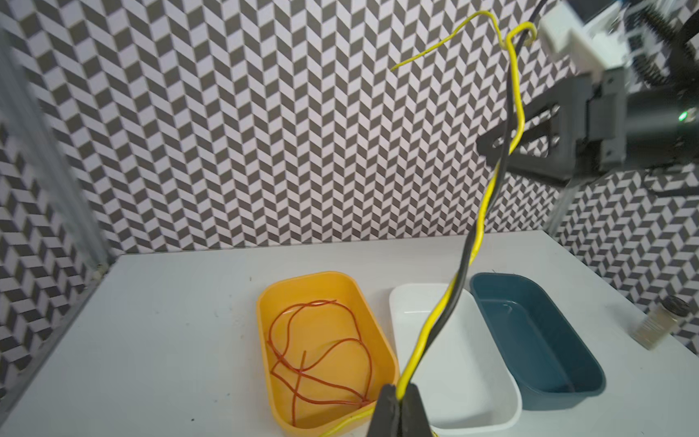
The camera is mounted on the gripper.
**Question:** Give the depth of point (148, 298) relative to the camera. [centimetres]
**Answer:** 52.7 cm

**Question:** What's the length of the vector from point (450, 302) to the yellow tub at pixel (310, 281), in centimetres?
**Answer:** 45.5 cm

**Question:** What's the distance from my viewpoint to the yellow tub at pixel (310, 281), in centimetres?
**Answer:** 52.9 cm

